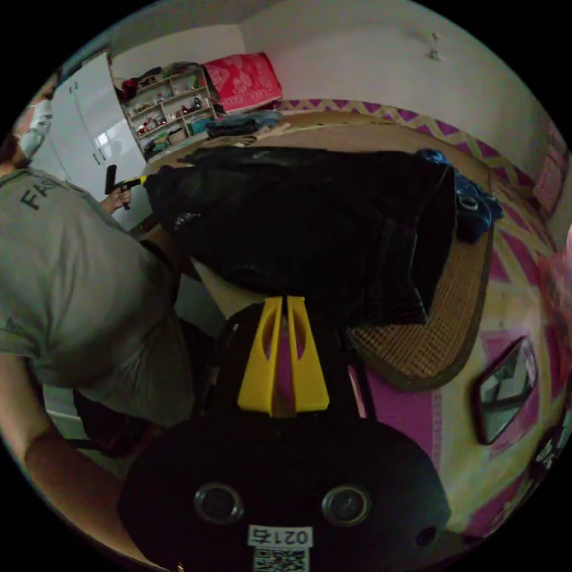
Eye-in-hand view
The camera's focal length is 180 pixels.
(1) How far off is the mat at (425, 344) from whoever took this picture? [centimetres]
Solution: 18.0
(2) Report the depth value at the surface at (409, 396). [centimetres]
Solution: 15.3
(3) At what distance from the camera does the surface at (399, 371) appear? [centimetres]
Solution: 16.9
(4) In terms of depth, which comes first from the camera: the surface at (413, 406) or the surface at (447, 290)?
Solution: surface at (413, 406)
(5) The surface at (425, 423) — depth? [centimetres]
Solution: 12.8
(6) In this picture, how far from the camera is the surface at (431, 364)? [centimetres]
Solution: 16.2
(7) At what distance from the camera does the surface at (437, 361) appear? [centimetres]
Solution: 16.2
